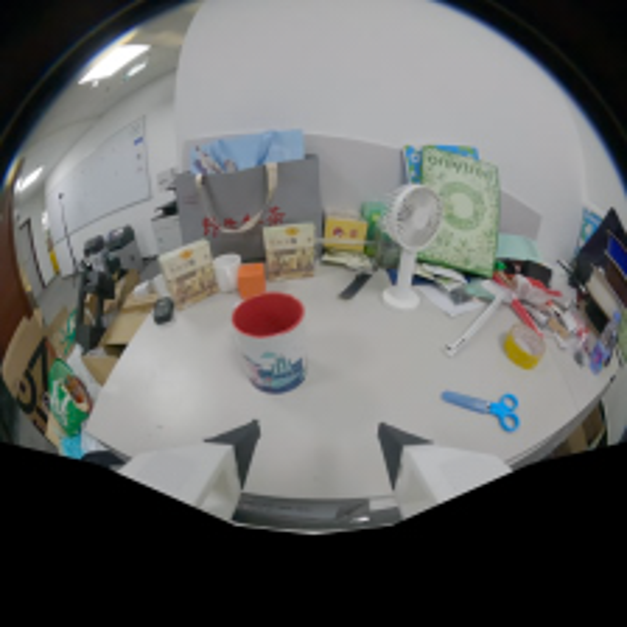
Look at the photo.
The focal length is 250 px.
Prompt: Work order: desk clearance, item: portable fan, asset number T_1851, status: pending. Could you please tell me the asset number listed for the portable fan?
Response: The asset number listed for the portable fan is T_1851.

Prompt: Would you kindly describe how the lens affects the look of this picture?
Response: It gives a wide fisheye view with curved edges and dark corners, and the details look rather soft.

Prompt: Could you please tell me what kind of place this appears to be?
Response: An indoor office or workspace

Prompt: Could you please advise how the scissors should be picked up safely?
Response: Grip them by the blue handles and keep the blades closed and pointed away from people.

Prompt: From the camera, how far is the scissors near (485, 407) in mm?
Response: 237 millimeters.

